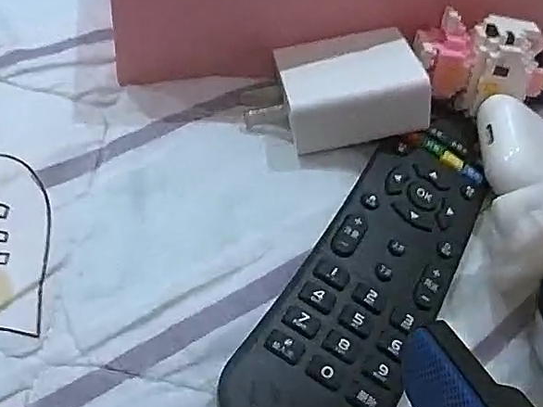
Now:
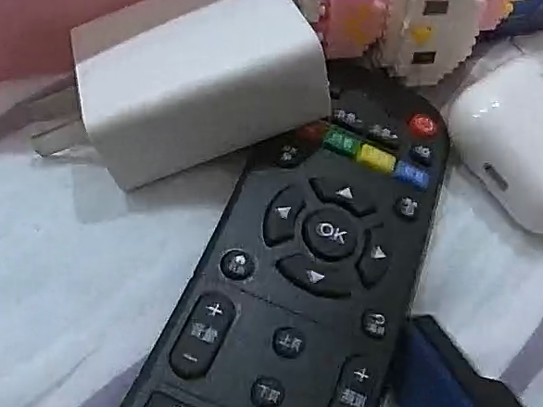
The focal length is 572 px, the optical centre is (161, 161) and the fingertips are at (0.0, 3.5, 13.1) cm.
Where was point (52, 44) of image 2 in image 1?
[257, 57]
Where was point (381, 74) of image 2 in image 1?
[459, 113]
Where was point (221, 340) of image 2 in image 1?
[360, 238]
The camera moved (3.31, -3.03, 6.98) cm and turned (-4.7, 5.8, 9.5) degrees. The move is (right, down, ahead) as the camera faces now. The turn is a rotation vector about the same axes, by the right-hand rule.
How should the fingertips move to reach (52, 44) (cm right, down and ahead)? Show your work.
Match in image 1: (257, 57)
Lens distortion: small
Corrected for the turn = (257, 57) rotated by (4.7, -5.8, -9.5) degrees = (177, -1)
Disparity in x = 177 − 52 = 125 px
Pixels from centre = 177 − 161 = 16 px
Depth = (focal length × move right − pixels from centre × move ahead) ÷ disparity = (572 × 3.31 − 16 × 6.98) ÷ 125 = (1893.32 − 111.68) ÷ 125 = 1781.64 ÷ 125 = 14.3 cm
Right of the camera = (x − centre x) × depth ÷ focal length = (52 − 161) × 14.3 ÷ 572 = -2.7 cm
Down from the camera = (y − centre y) × depth ÷ focal length = (44 − 161) × 14.3 ÷ 572 = -2.9 cm
Offset = (right, down, depth) − fingertips = (-2.7, -2.9, 14.3) − (0.0, 3.5, 13.1) = (-2.7, -6.4, 1.2) cm
If I closed now, would that point be between the fingertips? no
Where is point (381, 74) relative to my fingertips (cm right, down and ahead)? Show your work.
Match in image 1: (459, 113)
Lens distortion: too large to triangulate
Depth ≈ 13.7 cm
Right of the camera ≈ 5.6 cm
Down from the camera ≈ -2.2 cm
Offset = (right, down, depth) − fingertips = (5.6, -2.2, 13.7) − (0.0, 3.5, 13.1) = (5.6, -5.7, 0.6) cm
If I closed now, would that point be between the fingertips? no
